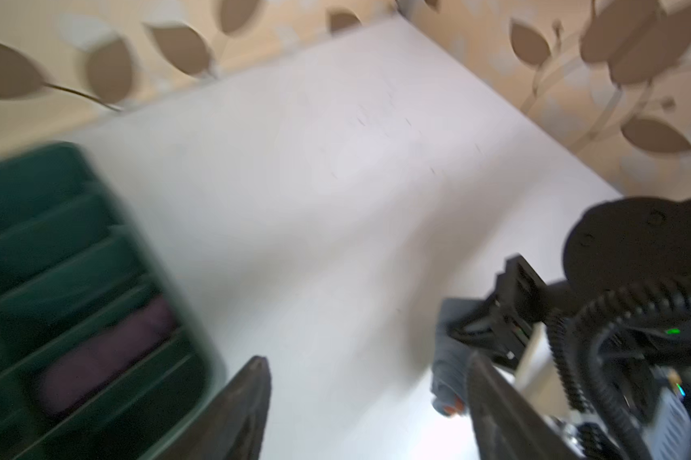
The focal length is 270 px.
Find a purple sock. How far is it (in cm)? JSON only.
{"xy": [107, 353], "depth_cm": 23.9}
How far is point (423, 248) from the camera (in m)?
0.40
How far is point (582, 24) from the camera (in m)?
0.50
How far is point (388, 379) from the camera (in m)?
0.32
